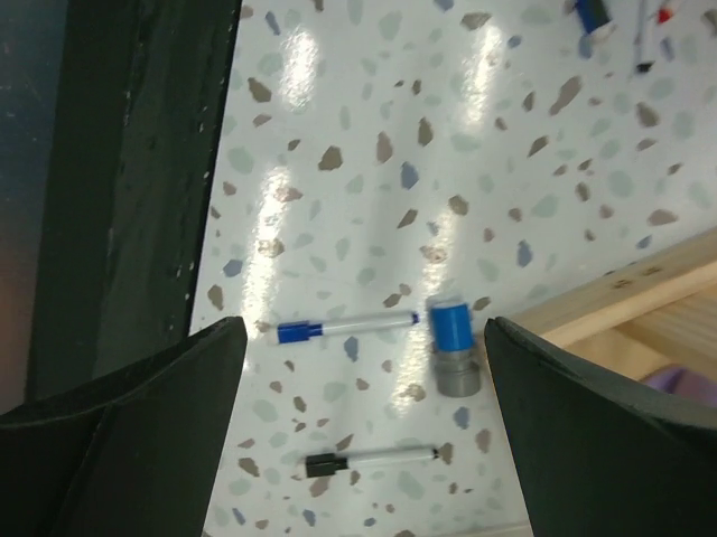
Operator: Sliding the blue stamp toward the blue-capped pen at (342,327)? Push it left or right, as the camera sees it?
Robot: left
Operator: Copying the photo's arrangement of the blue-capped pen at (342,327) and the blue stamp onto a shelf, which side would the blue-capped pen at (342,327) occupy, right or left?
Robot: left
